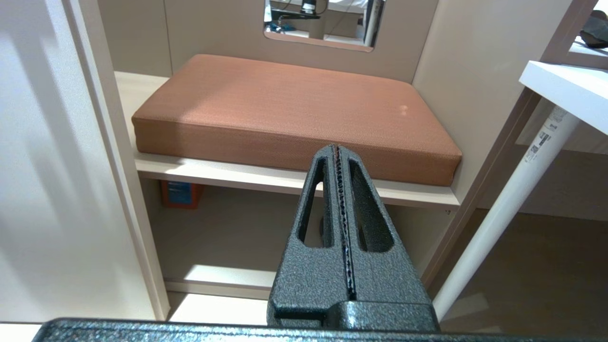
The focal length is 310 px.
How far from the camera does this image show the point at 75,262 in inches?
24.12

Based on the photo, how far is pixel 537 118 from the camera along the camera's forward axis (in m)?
0.533

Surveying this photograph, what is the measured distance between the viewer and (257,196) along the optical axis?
1.096 meters

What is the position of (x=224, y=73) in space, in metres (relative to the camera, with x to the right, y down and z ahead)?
(-0.222, -0.262, 0.827)

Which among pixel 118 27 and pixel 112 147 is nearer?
pixel 112 147

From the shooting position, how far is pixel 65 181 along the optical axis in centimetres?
50.0

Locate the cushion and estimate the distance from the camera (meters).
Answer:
(294,109), 0.702 meters

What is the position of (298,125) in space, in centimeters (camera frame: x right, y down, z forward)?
(-1.6, -9.5, 64.1)

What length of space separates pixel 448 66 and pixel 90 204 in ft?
2.755

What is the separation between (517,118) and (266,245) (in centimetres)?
70.8

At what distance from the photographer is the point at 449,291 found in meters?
0.719

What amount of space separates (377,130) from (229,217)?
0.579 meters

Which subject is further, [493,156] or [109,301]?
[109,301]

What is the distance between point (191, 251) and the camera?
0.885 metres

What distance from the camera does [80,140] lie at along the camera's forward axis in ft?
1.502

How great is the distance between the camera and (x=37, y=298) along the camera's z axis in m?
0.678

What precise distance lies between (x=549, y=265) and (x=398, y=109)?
89.1 centimetres

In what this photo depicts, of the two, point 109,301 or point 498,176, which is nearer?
point 498,176
